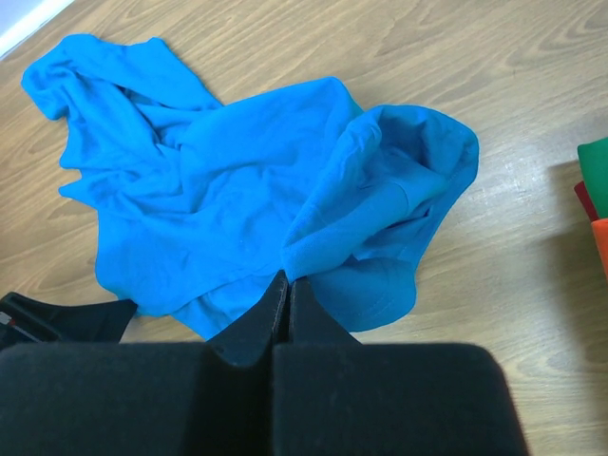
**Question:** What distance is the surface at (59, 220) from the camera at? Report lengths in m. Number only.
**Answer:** 0.452

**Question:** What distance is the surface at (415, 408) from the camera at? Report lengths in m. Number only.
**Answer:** 0.031

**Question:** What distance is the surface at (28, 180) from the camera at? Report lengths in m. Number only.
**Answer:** 0.475

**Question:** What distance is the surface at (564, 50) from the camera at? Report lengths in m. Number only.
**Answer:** 0.259

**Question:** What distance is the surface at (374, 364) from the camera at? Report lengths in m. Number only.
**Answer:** 0.033

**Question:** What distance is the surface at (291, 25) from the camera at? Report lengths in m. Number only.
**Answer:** 0.337

